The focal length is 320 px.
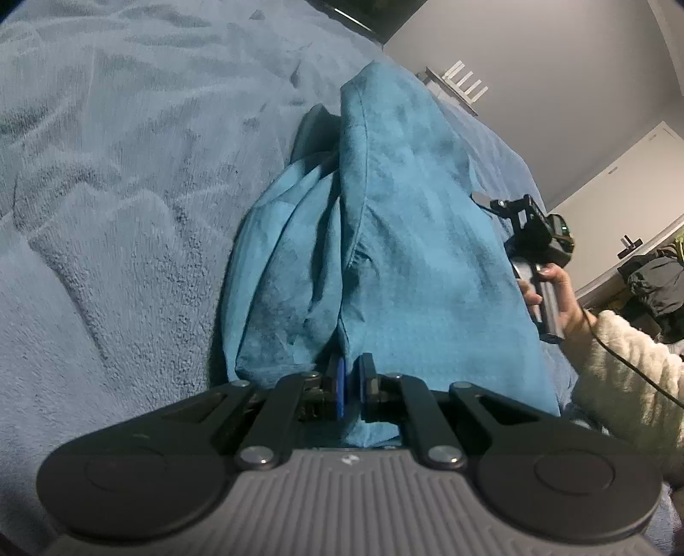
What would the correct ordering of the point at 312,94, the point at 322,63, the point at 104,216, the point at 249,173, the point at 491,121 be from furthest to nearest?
1. the point at 491,121
2. the point at 322,63
3. the point at 312,94
4. the point at 249,173
5. the point at 104,216

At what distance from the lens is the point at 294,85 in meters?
0.375

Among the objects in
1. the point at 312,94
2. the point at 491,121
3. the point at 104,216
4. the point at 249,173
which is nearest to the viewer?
the point at 104,216

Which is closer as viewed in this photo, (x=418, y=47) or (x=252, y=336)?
(x=252, y=336)

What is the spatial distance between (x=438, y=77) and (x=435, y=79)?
0.072 meters

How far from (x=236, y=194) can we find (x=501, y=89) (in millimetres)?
2305

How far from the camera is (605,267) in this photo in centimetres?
203.3

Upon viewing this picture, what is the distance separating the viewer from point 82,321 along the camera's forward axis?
0.123 m

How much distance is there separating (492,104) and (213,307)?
7.823 feet

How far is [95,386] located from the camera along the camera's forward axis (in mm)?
116

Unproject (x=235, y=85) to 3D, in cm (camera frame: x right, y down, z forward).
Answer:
(-13.2, -23.4, 29.7)

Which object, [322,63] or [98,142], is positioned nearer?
[98,142]

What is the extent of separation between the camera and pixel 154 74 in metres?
0.224

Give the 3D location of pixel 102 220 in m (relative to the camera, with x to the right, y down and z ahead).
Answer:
(-0.155, -0.042, 0.152)

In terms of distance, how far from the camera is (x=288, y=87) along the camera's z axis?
360mm

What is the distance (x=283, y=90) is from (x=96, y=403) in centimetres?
39.1

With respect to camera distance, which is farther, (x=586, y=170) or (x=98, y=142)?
(x=586, y=170)

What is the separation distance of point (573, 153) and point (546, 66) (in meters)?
0.899

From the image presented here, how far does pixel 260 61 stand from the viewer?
0.358 meters

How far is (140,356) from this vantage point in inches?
5.51

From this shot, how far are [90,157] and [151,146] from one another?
0.175ft

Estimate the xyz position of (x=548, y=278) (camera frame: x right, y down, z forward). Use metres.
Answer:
(0.252, -0.012, 0.349)

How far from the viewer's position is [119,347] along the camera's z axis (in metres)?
0.133
